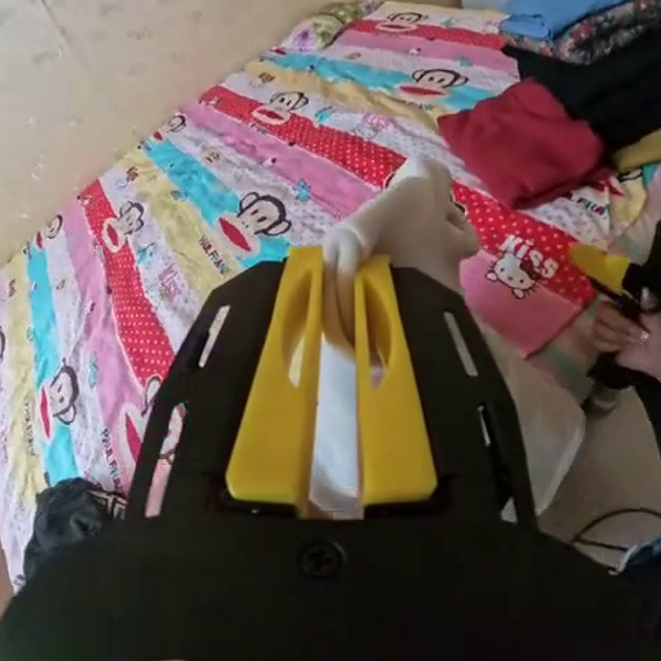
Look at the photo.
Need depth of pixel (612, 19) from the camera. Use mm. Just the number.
408
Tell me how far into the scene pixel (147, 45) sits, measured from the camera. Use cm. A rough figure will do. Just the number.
113
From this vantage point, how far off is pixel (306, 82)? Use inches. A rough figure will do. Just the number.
45
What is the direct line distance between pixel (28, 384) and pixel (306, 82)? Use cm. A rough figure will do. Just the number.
131
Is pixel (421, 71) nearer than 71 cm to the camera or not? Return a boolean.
false
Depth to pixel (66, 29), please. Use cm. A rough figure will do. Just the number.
92
